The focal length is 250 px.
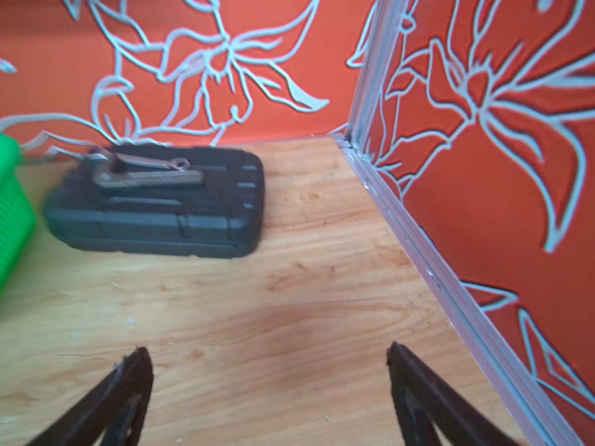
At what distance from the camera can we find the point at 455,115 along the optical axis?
347 millimetres

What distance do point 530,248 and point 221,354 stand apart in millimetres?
331

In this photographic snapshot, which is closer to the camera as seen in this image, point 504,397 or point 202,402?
point 202,402

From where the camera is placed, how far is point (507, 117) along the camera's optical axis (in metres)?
0.289

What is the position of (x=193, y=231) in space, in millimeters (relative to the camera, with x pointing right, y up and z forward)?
(-112, -8, 255)

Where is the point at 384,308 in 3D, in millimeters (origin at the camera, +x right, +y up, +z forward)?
(92, -87, 286)

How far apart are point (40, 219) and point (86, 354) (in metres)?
0.215

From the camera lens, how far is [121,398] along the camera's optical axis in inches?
2.79

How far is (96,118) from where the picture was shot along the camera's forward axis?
390mm

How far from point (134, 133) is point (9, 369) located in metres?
0.359

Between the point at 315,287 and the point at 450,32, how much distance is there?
345 millimetres

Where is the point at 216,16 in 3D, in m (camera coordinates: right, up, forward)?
(-0.120, 0.287, 0.351)

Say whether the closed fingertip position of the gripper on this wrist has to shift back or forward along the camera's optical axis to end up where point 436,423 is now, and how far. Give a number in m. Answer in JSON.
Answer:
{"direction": "back", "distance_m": 0.021}

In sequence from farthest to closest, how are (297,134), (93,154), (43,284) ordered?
(297,134) > (93,154) > (43,284)

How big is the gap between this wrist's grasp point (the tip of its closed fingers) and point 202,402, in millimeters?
167

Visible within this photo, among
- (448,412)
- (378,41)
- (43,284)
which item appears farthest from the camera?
(378,41)

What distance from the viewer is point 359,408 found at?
0.225 meters

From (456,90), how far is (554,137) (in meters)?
0.123

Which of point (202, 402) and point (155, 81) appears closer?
point (202, 402)

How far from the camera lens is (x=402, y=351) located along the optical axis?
9.1cm

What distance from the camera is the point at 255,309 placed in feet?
0.879

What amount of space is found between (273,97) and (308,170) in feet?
0.494

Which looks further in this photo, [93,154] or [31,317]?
[93,154]

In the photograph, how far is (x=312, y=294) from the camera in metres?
0.286

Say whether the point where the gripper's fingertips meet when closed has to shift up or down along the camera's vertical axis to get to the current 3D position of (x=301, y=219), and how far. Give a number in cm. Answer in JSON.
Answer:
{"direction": "up", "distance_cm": 5.4}

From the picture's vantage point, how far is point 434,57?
36.1 centimetres

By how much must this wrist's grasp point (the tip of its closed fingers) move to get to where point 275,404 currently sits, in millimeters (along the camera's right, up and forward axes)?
(-9, -98, 122)
